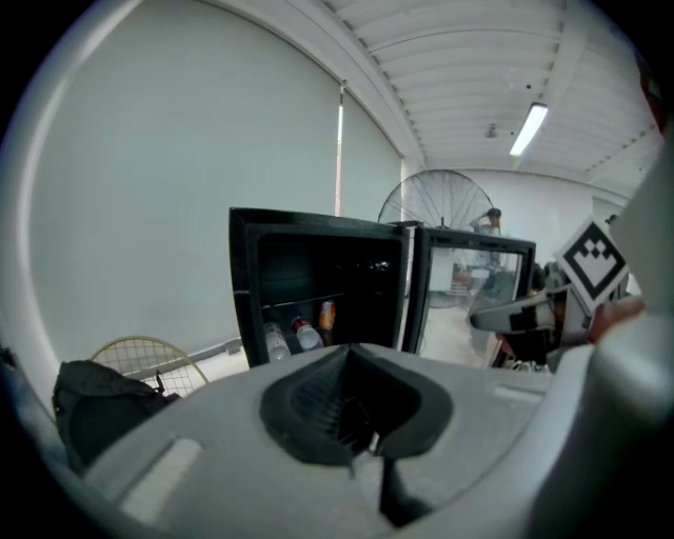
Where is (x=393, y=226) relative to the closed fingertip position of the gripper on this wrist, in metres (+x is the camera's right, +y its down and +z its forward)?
(0.112, -0.149, 0.247)

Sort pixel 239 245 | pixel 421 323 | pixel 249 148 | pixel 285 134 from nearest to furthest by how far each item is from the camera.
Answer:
pixel 239 245
pixel 421 323
pixel 249 148
pixel 285 134

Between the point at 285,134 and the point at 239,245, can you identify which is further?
the point at 285,134

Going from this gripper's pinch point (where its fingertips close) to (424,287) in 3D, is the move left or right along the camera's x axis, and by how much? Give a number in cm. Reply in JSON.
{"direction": "right", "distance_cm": 18.4}

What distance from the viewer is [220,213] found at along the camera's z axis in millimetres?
610

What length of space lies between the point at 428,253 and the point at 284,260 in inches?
17.27

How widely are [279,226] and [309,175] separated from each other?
91.9 centimetres

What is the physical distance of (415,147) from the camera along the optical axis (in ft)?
6.527

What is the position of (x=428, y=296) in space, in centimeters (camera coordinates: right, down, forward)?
(21.0, 7.1, 35.8)

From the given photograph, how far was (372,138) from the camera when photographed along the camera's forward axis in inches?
56.34

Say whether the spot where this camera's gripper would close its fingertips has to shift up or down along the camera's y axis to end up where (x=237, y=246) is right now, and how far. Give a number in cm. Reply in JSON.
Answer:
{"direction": "up", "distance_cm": 7.9}

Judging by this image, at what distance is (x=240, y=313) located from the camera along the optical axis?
19.1cm

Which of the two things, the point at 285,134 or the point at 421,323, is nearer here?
the point at 421,323

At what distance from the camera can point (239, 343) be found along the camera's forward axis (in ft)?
2.504

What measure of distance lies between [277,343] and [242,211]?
36.4 centimetres

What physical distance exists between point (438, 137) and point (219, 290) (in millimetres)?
3260

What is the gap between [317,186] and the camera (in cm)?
100.9

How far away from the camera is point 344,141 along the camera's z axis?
1123 millimetres

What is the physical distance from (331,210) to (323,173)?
0.273m

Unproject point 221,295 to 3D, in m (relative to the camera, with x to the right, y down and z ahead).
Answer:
(-0.601, 0.140, 0.678)

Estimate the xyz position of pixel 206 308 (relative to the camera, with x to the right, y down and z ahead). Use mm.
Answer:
(-658, 203, 624)

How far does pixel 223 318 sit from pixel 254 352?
70.3cm

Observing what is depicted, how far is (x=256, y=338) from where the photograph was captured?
204 millimetres

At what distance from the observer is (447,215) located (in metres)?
0.751

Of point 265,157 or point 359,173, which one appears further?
point 359,173

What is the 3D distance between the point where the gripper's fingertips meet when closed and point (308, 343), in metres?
0.411

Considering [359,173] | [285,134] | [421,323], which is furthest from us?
[359,173]
